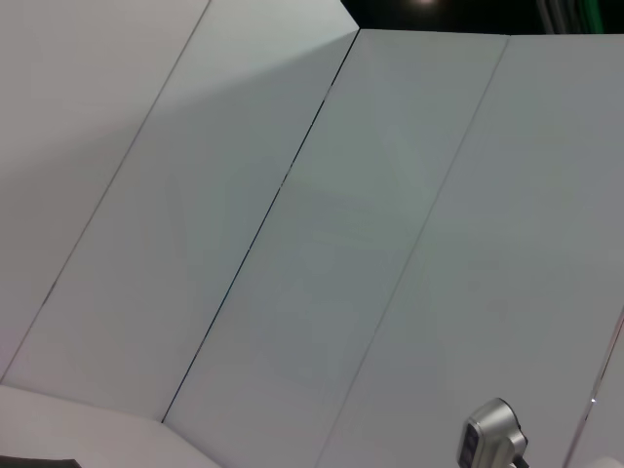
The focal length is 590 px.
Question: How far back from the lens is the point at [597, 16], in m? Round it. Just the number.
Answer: 3.11

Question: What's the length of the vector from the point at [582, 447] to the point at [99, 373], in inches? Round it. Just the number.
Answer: 33

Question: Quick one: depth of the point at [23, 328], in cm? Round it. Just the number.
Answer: 101

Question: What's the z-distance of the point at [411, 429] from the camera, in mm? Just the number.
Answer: 1009

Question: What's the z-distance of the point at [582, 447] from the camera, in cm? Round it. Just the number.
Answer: 87

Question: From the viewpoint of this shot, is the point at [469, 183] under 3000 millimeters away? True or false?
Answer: True.

